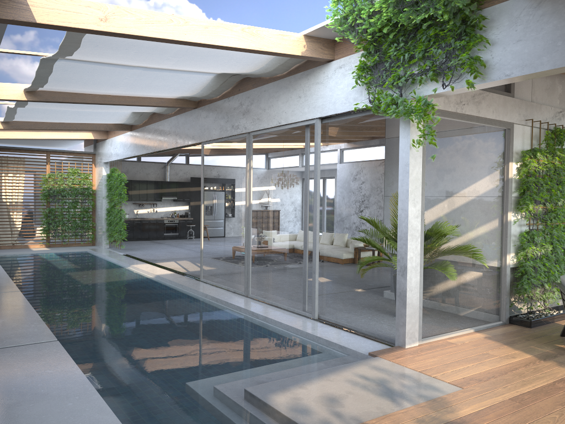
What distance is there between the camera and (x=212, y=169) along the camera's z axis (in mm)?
9246

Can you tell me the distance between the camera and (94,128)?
12717 millimetres

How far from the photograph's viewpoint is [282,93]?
7.27 meters

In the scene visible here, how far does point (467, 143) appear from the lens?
19.5 feet

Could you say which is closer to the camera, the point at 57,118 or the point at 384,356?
the point at 384,356

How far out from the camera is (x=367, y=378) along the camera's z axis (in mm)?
4427

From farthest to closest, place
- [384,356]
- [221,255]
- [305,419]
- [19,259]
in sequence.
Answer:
[19,259] → [221,255] → [384,356] → [305,419]

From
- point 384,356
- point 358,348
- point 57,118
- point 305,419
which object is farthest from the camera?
point 57,118

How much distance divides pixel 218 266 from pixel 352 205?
12.2ft

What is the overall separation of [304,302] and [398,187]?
226 centimetres

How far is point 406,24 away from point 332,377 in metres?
3.46

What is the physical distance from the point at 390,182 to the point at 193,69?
3366 millimetres

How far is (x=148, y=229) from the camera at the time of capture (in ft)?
61.1

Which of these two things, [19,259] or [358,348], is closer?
[358,348]

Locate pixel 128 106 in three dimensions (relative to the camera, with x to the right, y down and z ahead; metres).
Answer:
(-3.15, -2.16, 10.02)

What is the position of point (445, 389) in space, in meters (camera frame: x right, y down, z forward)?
(1.40, 1.52, 4.20)

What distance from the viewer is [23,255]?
13980mm

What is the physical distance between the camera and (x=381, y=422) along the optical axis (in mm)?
3533

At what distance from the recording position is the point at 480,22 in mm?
4488

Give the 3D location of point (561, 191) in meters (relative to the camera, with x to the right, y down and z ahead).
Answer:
(3.94, -0.29, 6.90)

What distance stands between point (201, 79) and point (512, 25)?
201 inches

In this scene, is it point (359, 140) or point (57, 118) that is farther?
point (57, 118)

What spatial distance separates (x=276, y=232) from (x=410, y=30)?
11.5 ft
